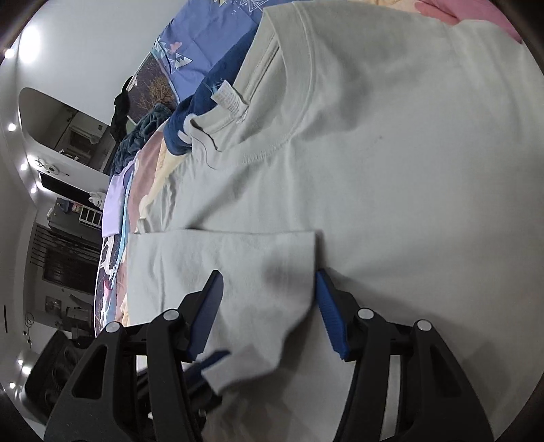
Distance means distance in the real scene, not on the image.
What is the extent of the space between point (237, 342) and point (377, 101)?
0.175m

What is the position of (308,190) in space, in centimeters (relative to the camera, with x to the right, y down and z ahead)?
(2.3, -1.8, 12.0)

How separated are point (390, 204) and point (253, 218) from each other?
0.090 meters

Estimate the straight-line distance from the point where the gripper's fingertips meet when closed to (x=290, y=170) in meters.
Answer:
0.071

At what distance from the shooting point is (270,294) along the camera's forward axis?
4.57 inches

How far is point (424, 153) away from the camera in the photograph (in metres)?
0.076

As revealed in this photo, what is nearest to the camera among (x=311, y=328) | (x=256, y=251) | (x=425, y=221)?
(x=425, y=221)

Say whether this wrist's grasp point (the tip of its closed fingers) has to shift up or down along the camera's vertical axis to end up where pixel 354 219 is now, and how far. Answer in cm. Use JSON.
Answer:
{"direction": "up", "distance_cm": 3.8}

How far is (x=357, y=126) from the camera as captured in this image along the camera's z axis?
107 mm

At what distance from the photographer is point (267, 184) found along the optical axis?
0.143m

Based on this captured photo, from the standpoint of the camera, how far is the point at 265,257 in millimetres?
127

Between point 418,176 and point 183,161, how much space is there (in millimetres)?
297

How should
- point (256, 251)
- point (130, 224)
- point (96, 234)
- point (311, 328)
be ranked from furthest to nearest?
point (96, 234) > point (130, 224) > point (256, 251) > point (311, 328)

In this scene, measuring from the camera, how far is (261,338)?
110 millimetres

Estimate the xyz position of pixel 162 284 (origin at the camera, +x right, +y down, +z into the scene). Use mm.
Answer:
(-123, 73, 210)

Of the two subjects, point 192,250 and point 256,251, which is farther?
point 192,250

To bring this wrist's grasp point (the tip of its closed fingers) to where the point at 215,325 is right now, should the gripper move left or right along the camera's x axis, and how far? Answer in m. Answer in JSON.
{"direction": "left", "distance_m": 0.041}

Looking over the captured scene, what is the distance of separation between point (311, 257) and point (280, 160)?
2.78 inches

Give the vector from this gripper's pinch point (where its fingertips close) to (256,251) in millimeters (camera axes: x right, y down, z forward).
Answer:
(-9, -17, 4)

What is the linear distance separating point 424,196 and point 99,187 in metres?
3.521

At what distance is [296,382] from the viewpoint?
88 millimetres

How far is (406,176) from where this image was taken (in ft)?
0.267

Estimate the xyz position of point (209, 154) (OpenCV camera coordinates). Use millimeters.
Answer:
(-69, -77, 225)

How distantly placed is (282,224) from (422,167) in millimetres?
85

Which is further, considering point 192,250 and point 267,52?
point 192,250

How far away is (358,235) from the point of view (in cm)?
9.2

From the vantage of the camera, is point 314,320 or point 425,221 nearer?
point 425,221
